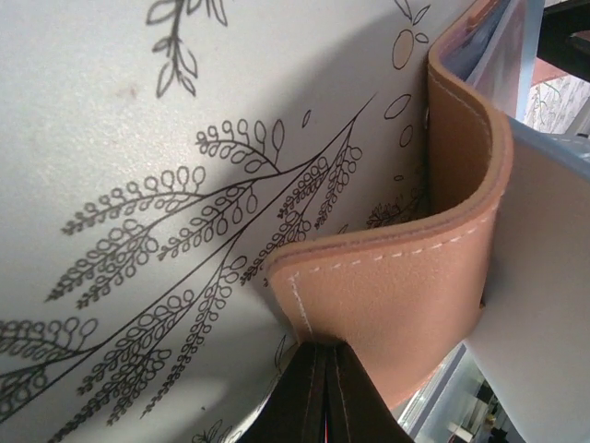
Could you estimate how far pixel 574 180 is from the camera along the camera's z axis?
2.71 inches

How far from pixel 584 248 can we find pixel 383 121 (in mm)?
47

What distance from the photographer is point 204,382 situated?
73 mm

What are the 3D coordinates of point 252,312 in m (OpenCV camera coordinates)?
(-0.008, 0.017, 0.076)

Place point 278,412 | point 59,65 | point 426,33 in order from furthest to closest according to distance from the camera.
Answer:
point 426,33 > point 278,412 > point 59,65

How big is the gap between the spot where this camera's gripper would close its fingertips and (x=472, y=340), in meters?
0.045

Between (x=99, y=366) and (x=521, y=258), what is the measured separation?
0.083m

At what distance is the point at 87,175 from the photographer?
1.69 inches

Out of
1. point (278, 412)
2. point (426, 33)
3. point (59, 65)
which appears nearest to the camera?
point (59, 65)

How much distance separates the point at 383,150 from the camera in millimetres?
91

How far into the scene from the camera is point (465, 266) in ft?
0.256

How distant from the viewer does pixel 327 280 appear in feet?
0.235

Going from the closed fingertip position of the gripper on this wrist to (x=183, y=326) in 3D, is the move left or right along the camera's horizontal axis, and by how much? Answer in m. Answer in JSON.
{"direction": "left", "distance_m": 0.025}

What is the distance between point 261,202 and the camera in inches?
2.59

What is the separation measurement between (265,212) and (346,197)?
0.025 m

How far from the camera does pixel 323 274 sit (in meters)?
0.071

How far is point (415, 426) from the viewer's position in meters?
0.270

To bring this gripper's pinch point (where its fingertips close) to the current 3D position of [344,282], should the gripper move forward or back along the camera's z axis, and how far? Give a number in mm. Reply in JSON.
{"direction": "back", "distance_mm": 23}

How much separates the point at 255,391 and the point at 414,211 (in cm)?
6.9

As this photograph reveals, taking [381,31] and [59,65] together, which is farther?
[381,31]

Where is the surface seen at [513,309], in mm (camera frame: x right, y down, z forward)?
(52, 21, 92)

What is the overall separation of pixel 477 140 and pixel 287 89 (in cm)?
4.6

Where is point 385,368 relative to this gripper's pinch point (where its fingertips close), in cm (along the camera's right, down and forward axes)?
(1.4, 0.1, 0.0)

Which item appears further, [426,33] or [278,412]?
[426,33]

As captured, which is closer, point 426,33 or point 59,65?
point 59,65

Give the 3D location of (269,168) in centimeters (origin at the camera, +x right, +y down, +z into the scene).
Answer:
(-0.4, -0.8, 6.4)
